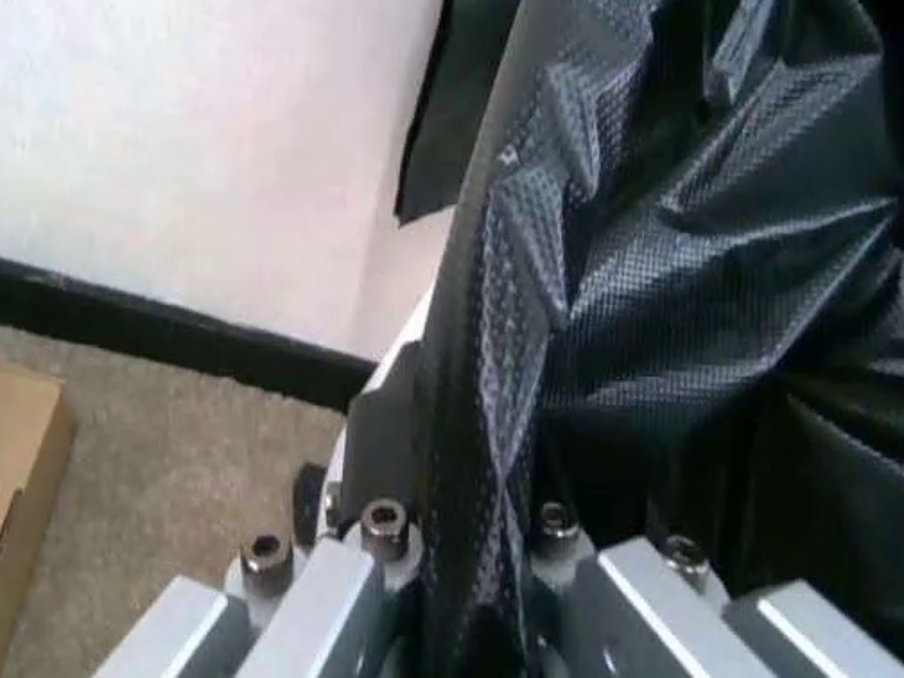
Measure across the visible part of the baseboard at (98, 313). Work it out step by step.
Actual span ≈ 4.8 cm
Opposite edges: (89, 346), (105, 289)
Apparent span = sqrt((105 - 89)^2 + (346 - 289)^2) = 59 px
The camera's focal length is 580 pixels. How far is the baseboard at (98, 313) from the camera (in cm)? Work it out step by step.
Depth = focal length * actual span / apparent span = 580 * 4.8 / 59 = 47.2 cm
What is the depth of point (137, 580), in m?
0.411
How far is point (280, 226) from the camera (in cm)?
42.7
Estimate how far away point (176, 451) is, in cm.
47.0
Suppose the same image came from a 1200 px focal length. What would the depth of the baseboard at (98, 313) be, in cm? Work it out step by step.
Depth = focal length * actual span / apparent span = 1200 * 4.8 / 59 = 97.6 cm
